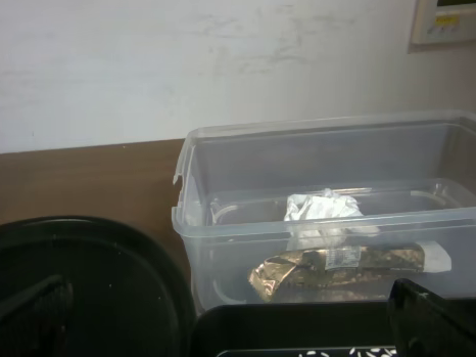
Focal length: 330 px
**Question:** Am I to the right of the white tissue seen at (331,205), meaning I should slide left?
**Answer:** no

**Question:** How far forward of the tool tip is the white tissue seen at (331,205), along the tool axis? Use millimeters.
**Answer:** 218mm

